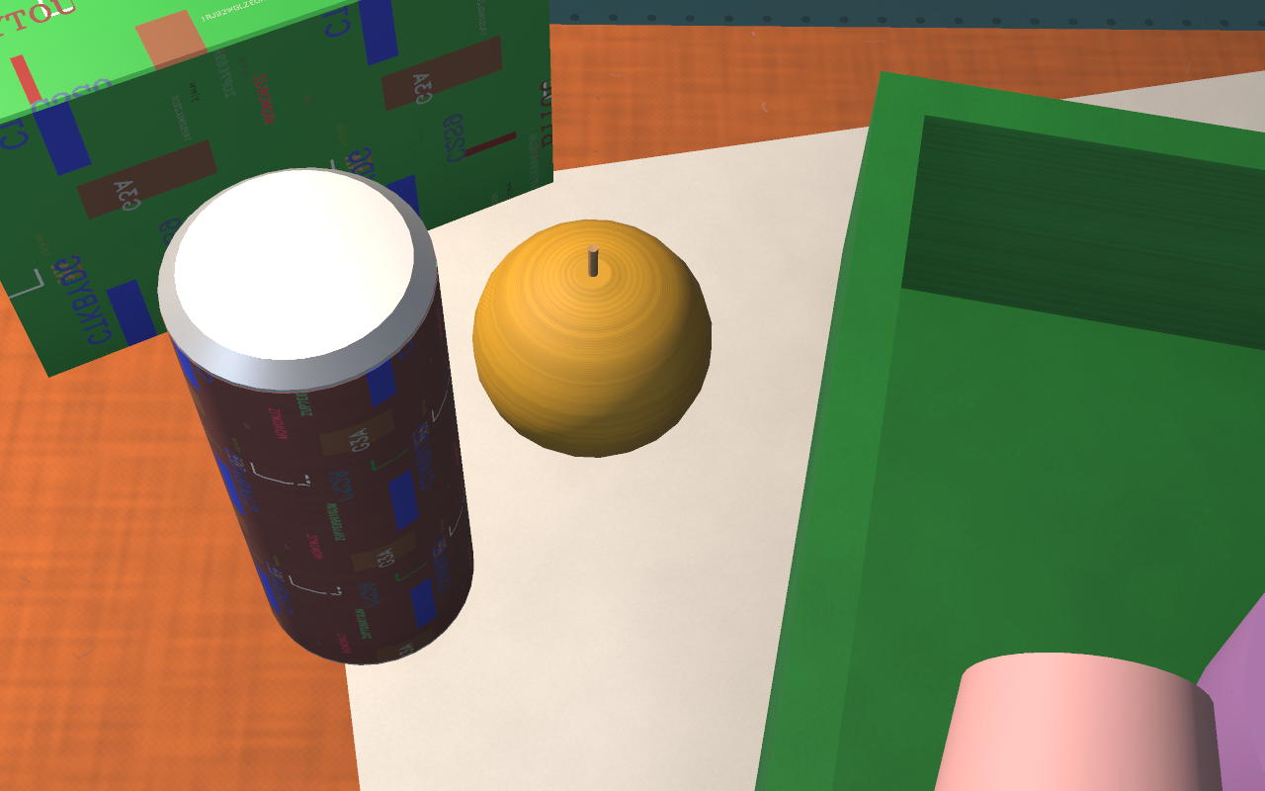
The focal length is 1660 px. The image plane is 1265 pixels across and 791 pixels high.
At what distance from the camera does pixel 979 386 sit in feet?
1.513

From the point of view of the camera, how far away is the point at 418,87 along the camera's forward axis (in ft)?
1.440

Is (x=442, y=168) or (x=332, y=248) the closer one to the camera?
(x=332, y=248)

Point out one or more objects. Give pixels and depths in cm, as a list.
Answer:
- can (327, 404): 31.1 cm

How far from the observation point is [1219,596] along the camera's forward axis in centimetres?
42.8

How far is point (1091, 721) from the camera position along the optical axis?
331 mm

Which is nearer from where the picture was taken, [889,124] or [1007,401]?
[889,124]

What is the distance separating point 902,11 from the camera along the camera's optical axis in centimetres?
174.5

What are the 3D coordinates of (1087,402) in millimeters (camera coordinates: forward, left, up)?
(459, -126, -2)

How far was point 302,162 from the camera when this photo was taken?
44.0 centimetres

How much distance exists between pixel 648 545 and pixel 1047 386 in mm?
121

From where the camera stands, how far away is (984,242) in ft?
1.492

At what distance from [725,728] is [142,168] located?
0.656 feet

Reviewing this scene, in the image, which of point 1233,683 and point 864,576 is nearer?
point 1233,683

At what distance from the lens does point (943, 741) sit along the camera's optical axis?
0.405 m

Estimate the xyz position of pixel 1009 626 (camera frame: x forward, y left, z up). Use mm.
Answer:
(422, -96, -59)

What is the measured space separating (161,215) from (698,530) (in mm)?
162

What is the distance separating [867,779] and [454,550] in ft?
0.372
